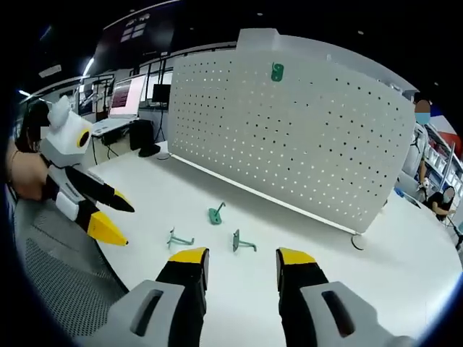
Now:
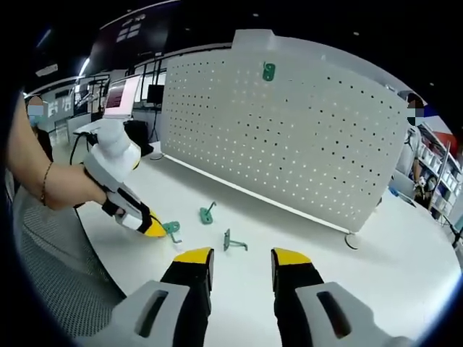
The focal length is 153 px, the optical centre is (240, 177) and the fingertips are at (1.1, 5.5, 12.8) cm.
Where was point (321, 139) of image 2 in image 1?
[329, 140]
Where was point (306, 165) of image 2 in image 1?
[314, 167]
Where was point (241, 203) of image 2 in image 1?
[249, 204]
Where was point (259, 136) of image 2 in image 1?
[267, 136]
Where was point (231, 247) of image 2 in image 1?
[241, 248]
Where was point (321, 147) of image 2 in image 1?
[329, 149]
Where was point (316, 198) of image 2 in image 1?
[323, 199]
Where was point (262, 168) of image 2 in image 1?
[270, 169]
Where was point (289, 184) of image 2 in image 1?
[297, 185]
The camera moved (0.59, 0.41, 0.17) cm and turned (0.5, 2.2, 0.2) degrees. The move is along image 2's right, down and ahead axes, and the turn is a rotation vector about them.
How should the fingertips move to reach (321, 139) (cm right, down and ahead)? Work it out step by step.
Same point in image 1: (329, 140)
Lens distortion: too large to triangulate
Depth by eye ≈ 28.5 cm
Right of the camera ≈ 17.1 cm
Down from the camera ≈ -8.1 cm
From the fingertips = (right, down, depth) - fingertips = (17.1, -8.1, 28.5) - (1.1, 5.5, 12.8) = (16.0, -13.6, 15.7) cm
Between the fingers? no
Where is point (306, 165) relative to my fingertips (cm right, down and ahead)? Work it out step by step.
Same point in image 1: (314, 167)
Lens distortion: small
Corrected for the turn = (314, 167) rotated by (-0.5, -2.2, -0.2) degrees = (307, 168)
Parallax in y = 168 - 165 = 3 px, too small to triangulate
Depth by eye ≈ 32.2 cm
Right of the camera ≈ 14.8 cm
Down from the camera ≈ -2.6 cm
From the fingertips = (right, down, depth) - fingertips = (14.8, -2.6, 32.2) - (1.1, 5.5, 12.8) = (13.7, -8.1, 19.4) cm
Between the fingers? no
